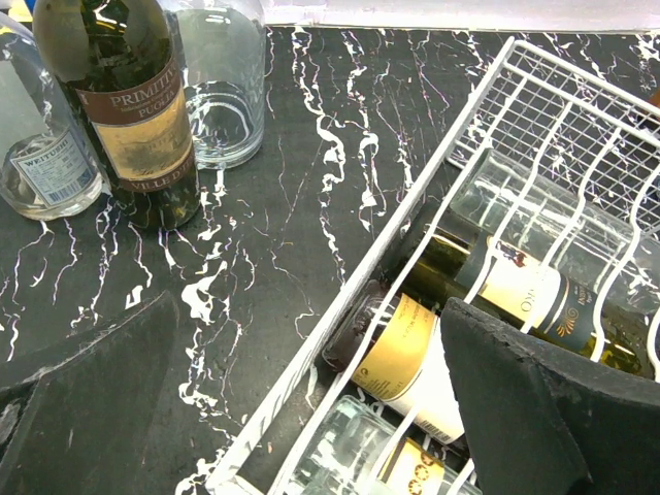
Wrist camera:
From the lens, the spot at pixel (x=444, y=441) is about 12 inches away.
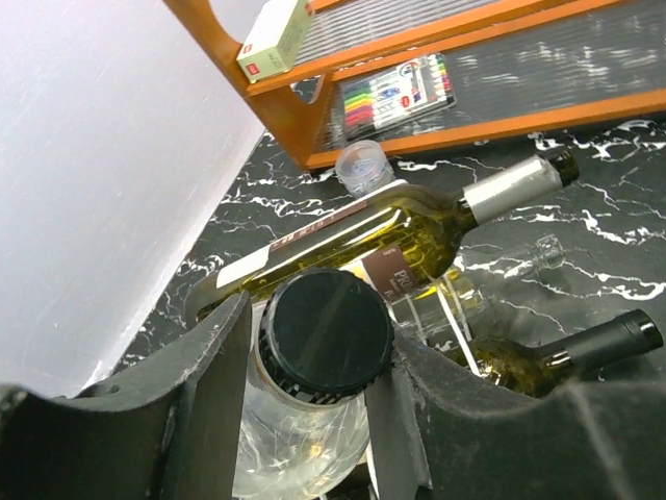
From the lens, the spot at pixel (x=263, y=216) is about 25 inches away.
